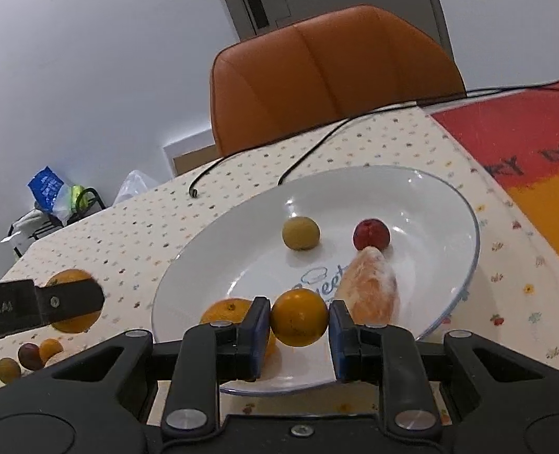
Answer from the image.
Does the camera see point column 221, row 295 from a shorter distance than point column 177, row 207? True or false? True
Does the camera see point column 293, row 68 from a shorter distance than point column 384, row 265? True or false? False
Does the camera see point column 32, row 138 from a shorter distance than point column 499, row 221? True or false? False
Are the camera and point column 264, row 211 separated by more than 200 mm? True or false? True
Please determine how far apart point column 221, row 295 and point column 177, row 207 are. 243 mm
